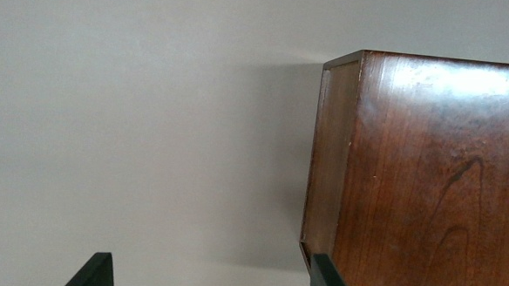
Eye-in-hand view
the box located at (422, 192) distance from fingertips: 35 centimeters
